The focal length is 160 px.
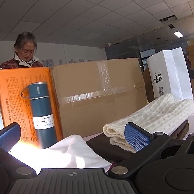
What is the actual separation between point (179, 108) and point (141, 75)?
0.381 metres

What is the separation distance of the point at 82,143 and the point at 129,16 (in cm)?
404.0

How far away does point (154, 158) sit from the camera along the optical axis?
0.244 feet

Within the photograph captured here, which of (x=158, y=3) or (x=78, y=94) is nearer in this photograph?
(x=78, y=94)

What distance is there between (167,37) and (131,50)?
149.8 cm

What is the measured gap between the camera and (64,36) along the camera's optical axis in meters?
4.205

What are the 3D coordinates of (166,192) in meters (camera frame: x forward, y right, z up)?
(0.046, 0.026, -0.034)

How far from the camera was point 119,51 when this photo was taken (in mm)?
5902

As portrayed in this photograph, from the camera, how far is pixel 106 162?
0.298 metres

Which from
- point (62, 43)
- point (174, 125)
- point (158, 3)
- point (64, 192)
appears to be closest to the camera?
point (64, 192)

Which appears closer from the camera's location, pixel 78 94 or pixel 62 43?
pixel 78 94

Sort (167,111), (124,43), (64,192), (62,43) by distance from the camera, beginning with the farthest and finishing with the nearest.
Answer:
(124,43) > (62,43) > (167,111) > (64,192)

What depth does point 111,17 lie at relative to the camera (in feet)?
11.784

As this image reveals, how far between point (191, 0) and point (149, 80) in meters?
3.701

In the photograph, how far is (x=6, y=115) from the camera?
438 mm

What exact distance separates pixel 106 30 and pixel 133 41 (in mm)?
1555

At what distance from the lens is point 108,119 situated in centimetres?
62.5

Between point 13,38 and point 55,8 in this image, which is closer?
point 55,8

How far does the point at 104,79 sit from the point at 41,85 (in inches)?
10.06

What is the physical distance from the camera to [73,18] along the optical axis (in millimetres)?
3295

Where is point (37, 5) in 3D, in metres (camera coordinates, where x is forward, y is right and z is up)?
(2.430, -1.022, 1.664)

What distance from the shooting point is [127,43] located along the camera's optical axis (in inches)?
220.63

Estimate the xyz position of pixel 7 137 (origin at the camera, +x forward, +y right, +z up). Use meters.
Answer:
(0.096, -0.060, -0.029)
